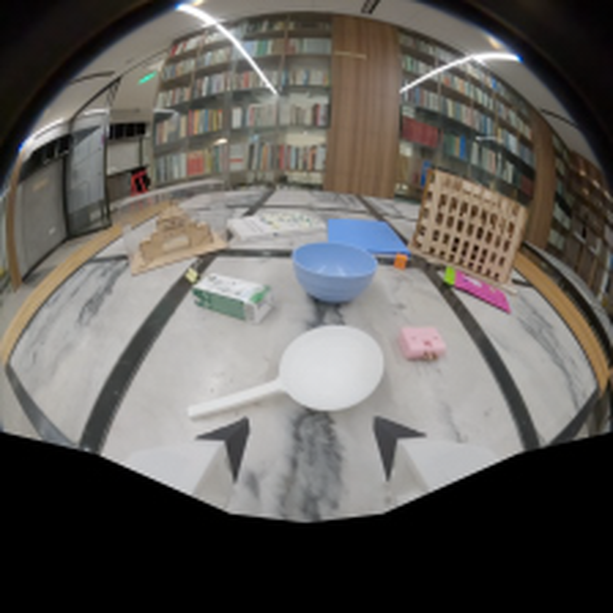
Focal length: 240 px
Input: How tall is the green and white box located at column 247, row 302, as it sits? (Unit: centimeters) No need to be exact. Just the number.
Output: 4
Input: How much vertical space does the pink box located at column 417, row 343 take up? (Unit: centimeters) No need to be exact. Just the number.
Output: 2
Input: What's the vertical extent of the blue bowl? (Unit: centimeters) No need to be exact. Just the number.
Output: 7
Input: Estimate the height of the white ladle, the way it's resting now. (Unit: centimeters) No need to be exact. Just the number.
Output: 4
